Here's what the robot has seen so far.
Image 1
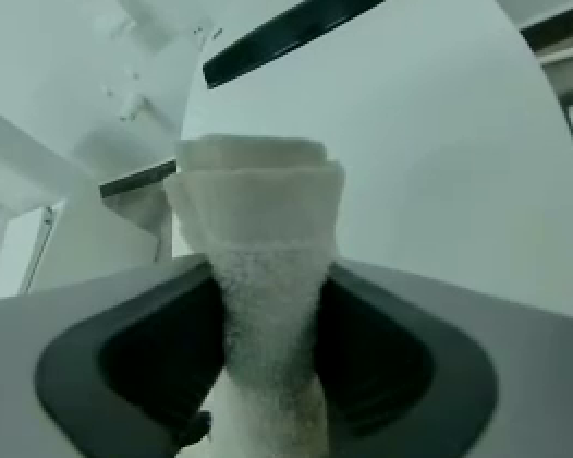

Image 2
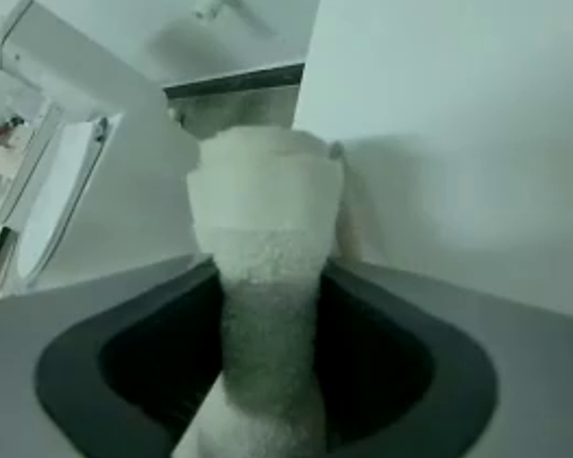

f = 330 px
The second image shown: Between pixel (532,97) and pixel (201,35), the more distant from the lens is pixel (201,35).
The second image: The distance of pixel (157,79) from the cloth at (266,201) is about 1457 millimetres.
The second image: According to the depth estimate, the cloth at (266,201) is 90 millimetres from the camera.
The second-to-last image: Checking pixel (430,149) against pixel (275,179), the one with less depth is pixel (275,179).
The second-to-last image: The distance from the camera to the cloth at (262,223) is 91 millimetres.
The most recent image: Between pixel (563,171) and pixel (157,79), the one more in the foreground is pixel (563,171).
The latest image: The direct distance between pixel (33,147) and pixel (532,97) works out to 1398 millimetres.
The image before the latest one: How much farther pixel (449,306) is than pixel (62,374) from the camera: 27 millimetres.
